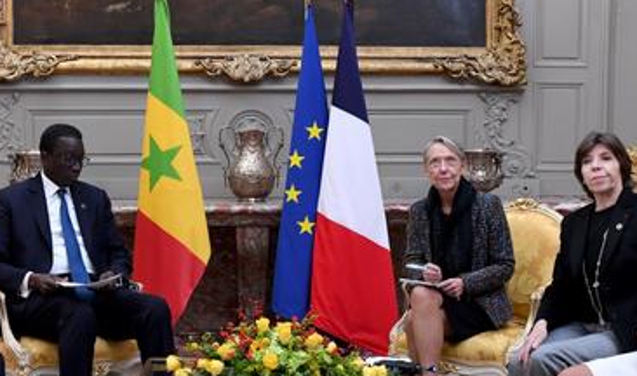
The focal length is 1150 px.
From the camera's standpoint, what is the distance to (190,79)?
743 cm

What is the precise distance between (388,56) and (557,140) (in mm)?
1270

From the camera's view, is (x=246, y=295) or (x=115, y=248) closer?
(x=115, y=248)

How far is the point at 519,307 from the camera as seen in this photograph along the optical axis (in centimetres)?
559

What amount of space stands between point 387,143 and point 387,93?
0.33 m

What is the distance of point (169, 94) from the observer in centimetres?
616

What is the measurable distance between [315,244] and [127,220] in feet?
4.64

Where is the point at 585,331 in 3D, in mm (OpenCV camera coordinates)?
(1041, 561, 4539)

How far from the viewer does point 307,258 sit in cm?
613

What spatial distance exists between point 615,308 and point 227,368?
147cm

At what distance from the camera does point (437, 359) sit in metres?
5.09

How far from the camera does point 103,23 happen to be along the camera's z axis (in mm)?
7384

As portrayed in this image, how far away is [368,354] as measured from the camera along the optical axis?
594 centimetres

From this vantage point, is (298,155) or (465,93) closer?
(298,155)

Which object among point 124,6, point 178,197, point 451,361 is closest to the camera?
point 451,361

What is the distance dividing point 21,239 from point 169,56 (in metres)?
1.48

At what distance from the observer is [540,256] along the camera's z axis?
5.58m

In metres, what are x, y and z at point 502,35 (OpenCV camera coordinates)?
(1.20, -1.00, 7.63)

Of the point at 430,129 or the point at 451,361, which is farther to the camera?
the point at 430,129

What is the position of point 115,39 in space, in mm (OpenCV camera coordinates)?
(-1312, -963, 7394)

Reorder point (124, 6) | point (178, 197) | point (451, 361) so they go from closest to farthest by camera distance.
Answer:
point (451, 361)
point (178, 197)
point (124, 6)

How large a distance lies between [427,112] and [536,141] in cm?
77

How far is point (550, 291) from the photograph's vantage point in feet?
15.3
